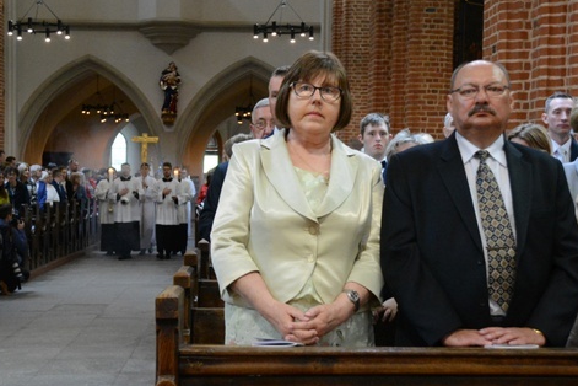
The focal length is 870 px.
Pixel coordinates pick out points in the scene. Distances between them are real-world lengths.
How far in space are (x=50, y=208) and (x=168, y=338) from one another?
12.3m

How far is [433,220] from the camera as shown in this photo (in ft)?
9.62

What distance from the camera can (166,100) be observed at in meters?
23.1

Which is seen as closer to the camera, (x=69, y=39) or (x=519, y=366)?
(x=519, y=366)

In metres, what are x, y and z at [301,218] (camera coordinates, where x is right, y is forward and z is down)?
(0.04, 2.95, 0.09)

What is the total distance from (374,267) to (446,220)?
0.98 feet

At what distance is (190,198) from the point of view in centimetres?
1717

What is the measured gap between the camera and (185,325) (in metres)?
3.87

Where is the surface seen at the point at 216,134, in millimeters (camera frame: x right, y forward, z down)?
(-3279, 39452, -2641)

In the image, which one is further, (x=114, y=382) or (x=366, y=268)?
(x=114, y=382)

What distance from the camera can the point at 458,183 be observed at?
116 inches

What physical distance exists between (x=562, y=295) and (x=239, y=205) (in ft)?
3.69

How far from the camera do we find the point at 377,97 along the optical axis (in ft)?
43.3

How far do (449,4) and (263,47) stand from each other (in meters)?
12.3

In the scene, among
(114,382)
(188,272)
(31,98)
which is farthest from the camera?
(31,98)

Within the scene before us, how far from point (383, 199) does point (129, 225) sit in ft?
46.1

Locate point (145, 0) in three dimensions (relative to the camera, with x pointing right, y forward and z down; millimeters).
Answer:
(-3791, 22954, -5071)

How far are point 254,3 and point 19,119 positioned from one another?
6969 millimetres

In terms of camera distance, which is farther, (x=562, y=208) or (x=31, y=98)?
(x=31, y=98)

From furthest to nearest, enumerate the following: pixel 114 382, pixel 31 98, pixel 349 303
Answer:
1. pixel 31 98
2. pixel 114 382
3. pixel 349 303

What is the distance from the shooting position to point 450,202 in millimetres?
2948

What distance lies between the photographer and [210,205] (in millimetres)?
4732

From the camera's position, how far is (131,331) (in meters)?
8.59
